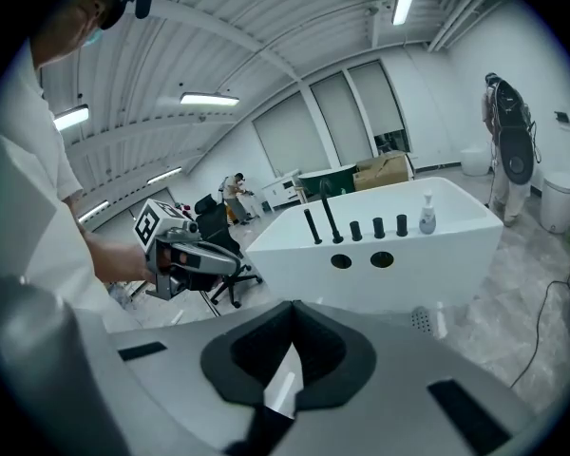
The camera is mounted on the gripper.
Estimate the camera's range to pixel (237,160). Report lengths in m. 4.21
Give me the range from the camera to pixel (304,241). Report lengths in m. 0.81
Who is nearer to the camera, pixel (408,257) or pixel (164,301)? pixel (408,257)
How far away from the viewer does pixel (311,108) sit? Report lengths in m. 2.75
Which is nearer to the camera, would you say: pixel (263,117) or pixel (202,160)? pixel (263,117)
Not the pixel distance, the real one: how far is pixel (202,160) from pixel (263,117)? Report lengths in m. 2.88
